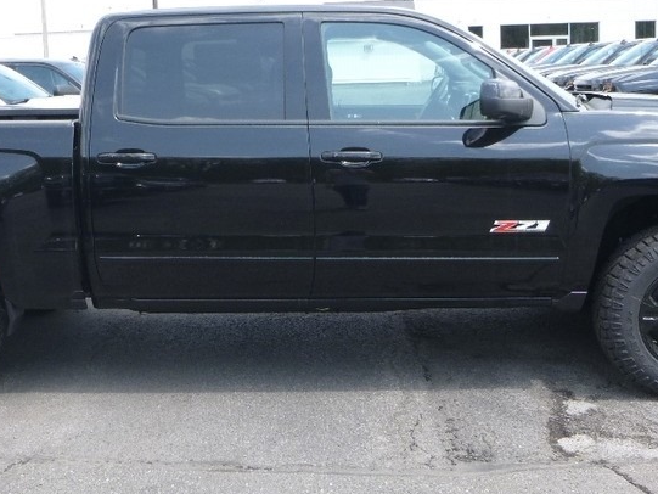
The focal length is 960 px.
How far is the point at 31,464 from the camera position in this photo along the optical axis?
13.7 ft

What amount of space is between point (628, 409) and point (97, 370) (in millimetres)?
2762

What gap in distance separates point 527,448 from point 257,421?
123cm

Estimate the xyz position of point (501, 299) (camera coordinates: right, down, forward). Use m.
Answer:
(0.84, 0.25, 4.78)

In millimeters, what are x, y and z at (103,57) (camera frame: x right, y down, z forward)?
(-1117, -937, 4666)

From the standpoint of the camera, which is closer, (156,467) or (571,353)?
(156,467)

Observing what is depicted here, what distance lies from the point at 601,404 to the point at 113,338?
9.38ft

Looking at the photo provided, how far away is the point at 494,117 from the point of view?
174 inches

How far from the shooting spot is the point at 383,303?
4781mm

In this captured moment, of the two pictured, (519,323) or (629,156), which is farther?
(519,323)

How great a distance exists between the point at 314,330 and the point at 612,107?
2.23 meters

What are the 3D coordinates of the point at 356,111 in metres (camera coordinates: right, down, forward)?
(0.13, -0.65, 4.62)

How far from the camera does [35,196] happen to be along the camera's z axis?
457cm

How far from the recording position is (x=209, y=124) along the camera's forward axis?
180 inches

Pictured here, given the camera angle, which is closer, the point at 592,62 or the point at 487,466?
the point at 487,466

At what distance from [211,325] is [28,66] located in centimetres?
1202

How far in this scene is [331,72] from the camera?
15.3ft

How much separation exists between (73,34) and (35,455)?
4081 cm

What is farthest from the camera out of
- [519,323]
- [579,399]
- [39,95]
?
[39,95]

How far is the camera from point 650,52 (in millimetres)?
18815

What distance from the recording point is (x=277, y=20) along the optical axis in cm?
470

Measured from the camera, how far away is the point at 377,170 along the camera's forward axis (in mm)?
4513

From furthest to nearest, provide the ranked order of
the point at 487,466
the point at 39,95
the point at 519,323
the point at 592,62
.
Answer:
the point at 592,62, the point at 39,95, the point at 519,323, the point at 487,466
